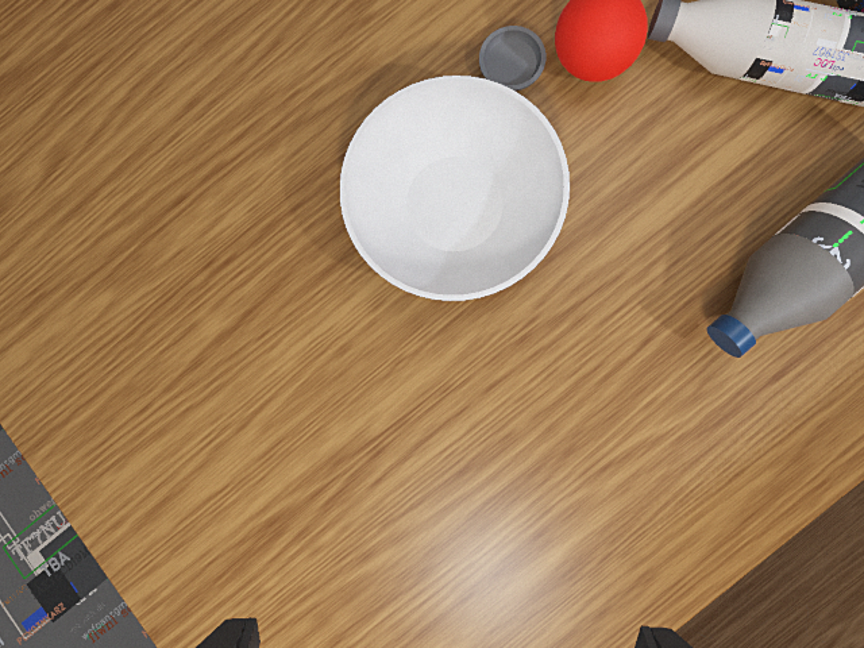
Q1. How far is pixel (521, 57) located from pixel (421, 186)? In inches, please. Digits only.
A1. 5.3

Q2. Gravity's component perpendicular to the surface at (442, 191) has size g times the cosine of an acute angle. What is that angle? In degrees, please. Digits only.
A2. 0

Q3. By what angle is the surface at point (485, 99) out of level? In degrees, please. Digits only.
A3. 60

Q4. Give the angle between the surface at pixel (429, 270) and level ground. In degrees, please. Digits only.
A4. 40

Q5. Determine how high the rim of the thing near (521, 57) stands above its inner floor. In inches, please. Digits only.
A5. 0.3

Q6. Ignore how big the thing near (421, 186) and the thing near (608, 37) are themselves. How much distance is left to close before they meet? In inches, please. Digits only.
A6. 1.8

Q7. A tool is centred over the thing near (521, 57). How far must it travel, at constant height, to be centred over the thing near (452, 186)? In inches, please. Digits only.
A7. 4.9

